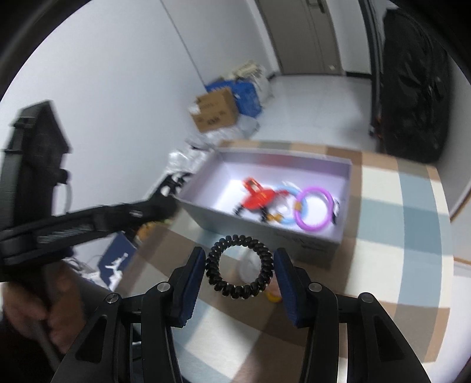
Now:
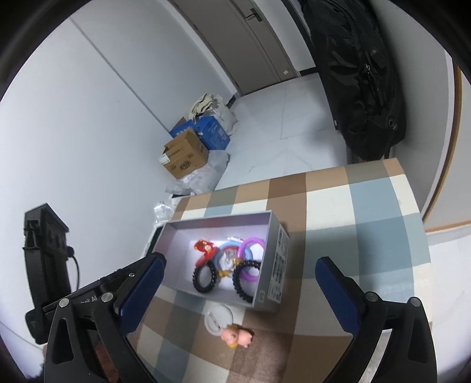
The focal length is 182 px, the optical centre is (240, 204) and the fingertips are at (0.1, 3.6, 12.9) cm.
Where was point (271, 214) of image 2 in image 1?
[351, 164]
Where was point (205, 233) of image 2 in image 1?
[259, 171]
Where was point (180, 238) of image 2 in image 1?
[223, 172]
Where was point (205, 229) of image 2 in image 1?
[262, 166]
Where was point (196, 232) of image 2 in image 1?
[246, 169]
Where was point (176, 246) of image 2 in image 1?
[217, 179]
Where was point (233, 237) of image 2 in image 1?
[292, 183]
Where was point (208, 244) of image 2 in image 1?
[257, 184]
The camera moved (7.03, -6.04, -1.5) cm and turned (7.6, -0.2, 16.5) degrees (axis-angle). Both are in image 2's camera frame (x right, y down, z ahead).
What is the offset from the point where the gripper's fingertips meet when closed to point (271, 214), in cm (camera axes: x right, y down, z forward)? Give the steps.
Same point in image 1: (351, 164)
Lens distortion: too large to triangulate
Depth by eye ≈ 17.9 cm
Right of the camera = (x - centre x) * depth / focal length = (271 - 240) * 17.9 / 182 = 3.0 cm
Down from the camera = (y - centre y) * depth / focal length = (214 - 204) * 17.9 / 182 = 1.0 cm
From the fingertips = (right, down, depth) - fingertips = (3.0, 1.0, 17.9) - (0.1, 3.6, 12.9) = (2.9, -2.6, 5.0) cm
Between the fingers? no
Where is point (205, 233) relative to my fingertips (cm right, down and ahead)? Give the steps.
Same point in image 1: (259, 171)
Lens distortion: small
Without the rotation = (259, 171) rotated by (-7.6, 0.2, -16.5) degrees = (253, 191)
Parallax in x = 253 - 205 = 48 px
Pixels from centre = 253 - 240 = 13 px
Depth = (focal length * move right - pixels from centre * move ahead) / parallax = (182 * 7.03 - 13 * (-1.5)) / 48 = (1279.46 - (-19.5)) / 48 = 1298.96 / 48 = 27.1 cm
Right of the camera = (x - centre x) * depth / focal length = (205 - 240) * 27.1 / 182 = -5.2 cm
Down from the camera = (y - centre y) * depth / focal length = (233 - 204) * 27.1 / 182 = 4.3 cm
From the fingertips = (right, down, depth) - fingertips = (-5.2, 4.3, 27.1) - (0.1, 3.6, 12.9) = (-5.3, 0.7, 14.2) cm
Between the fingers? no
